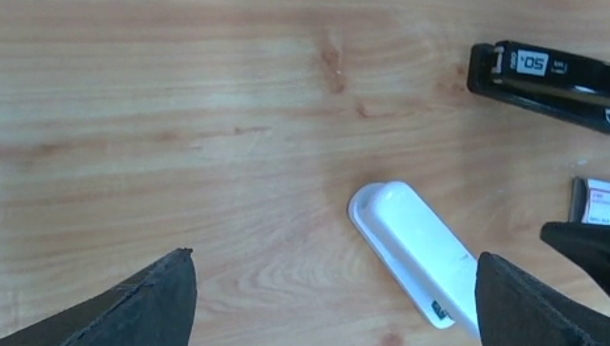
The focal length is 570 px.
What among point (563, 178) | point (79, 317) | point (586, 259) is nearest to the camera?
point (79, 317)

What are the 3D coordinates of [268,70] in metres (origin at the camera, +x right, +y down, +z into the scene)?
(-0.019, -0.056, 0.316)

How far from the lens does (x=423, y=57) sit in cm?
35.5

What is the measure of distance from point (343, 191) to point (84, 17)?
162mm

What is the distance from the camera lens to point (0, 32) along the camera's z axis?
0.268m

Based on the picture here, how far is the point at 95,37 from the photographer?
283 mm

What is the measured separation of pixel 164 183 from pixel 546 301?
0.741ft

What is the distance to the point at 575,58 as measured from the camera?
0.343 metres

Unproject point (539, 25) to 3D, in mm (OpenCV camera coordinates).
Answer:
(165, -103, 392)

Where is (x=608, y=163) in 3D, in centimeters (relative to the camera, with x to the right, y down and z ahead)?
(23.1, -0.7, 41.8)

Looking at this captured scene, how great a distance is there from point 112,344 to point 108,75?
21.4 centimetres

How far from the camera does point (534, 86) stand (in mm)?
346

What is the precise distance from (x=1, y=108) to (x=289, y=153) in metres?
0.141

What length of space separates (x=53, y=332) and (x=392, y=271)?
0.265m

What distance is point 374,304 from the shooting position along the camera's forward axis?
0.340 metres

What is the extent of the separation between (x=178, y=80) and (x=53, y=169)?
0.074 meters

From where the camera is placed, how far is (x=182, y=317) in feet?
0.448

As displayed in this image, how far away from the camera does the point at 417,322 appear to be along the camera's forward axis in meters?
0.351

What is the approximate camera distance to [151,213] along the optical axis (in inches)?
11.49

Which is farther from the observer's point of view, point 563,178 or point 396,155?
point 563,178

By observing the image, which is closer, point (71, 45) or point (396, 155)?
point (71, 45)

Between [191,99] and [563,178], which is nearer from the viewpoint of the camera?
[191,99]

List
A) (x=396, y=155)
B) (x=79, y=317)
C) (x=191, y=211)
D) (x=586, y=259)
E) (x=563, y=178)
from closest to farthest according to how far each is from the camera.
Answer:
1. (x=79, y=317)
2. (x=586, y=259)
3. (x=191, y=211)
4. (x=396, y=155)
5. (x=563, y=178)
